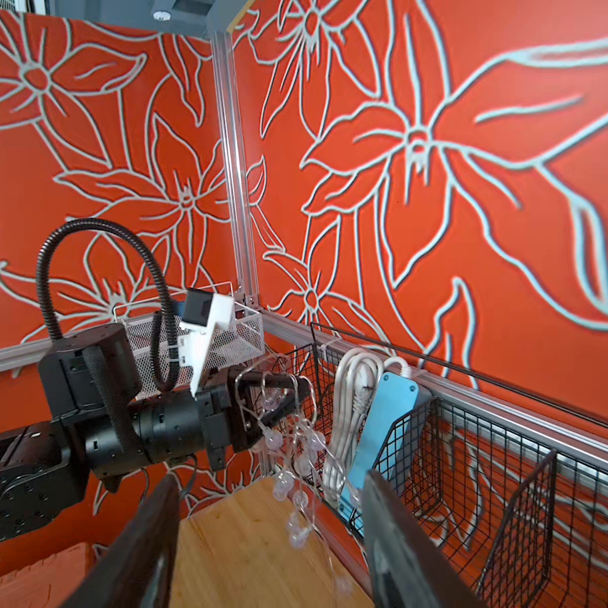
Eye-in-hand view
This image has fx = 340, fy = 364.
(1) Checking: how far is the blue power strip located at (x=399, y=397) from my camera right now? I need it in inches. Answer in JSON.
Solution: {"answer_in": 15.0}
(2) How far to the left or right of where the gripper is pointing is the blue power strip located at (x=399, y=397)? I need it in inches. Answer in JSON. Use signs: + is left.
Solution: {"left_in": -5.5}
